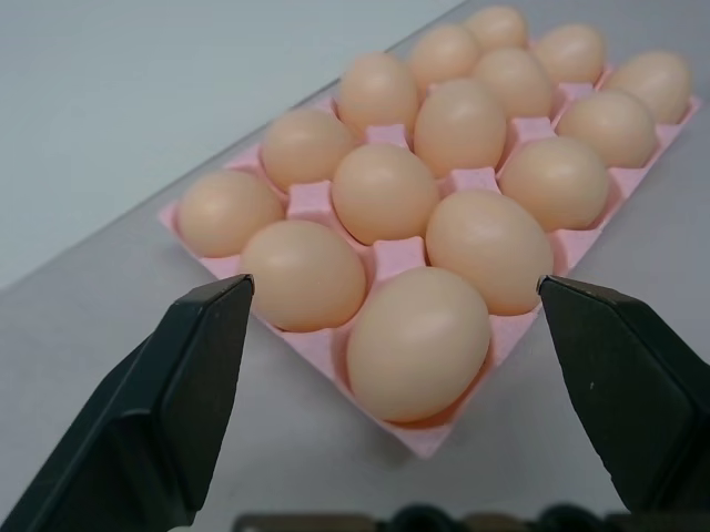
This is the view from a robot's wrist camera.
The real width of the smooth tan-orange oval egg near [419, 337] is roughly 4.5 centimeters.
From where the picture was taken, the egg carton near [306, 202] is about 16.4 centimeters away.
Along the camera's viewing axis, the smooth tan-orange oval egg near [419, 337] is 11.2 centimeters out.
